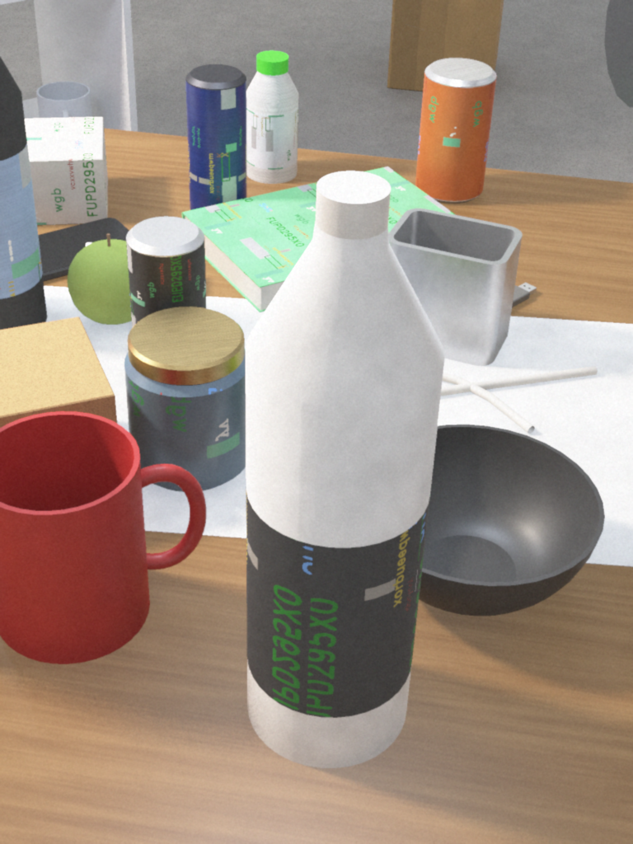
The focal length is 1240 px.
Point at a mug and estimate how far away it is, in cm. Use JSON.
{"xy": [83, 550], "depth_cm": 65.6}
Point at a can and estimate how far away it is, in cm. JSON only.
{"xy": [216, 134], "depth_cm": 108.6}
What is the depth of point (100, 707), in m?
0.68
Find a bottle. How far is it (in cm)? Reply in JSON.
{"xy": [272, 121], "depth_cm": 117.5}
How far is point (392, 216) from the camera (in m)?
1.11
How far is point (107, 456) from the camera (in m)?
0.72
